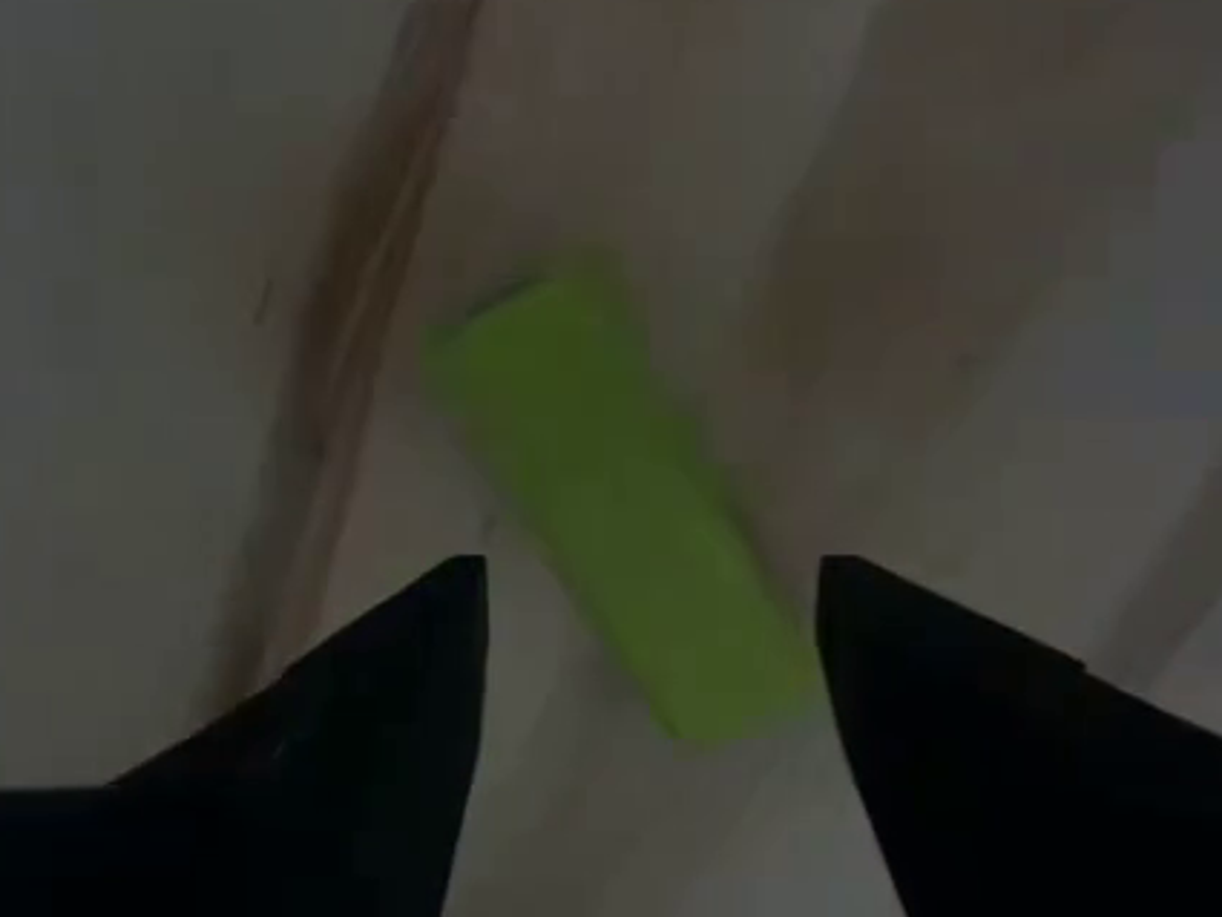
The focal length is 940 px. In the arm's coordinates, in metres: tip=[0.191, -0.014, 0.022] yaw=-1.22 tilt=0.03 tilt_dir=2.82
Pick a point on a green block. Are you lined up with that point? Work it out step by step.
Green block: at (619, 504)
Going straight down, the gripper lands at: (644, 501)
Gap right in the picture ≈ -0.003 m
Gap up in the picture ≈ 0.000 m
Picture right, in the arm's axes = (cos(yaw), sin(yaw)) = (cos(-1.22), sin(-1.22)) = (0.344, -0.939)
Picture up, in the arm's axes = (-sin(yaw), cos(yaw)) = (0.939, 0.344)
Move = gap right × picture right + gap up × picture up = -0.003 × (0.344, -0.939) + 0.000 × (0.939, 0.344) = (-0.001, 0.003) m
Target = tip + move = (0.191, -0.014) + (-0.001, 0.003) = (0.190, -0.011) m
Distance to move = √((-0.001)² + 0.003²) = 0.003 m
Lined up (within 0.02 m)? 0.003 < 0.02, so yes
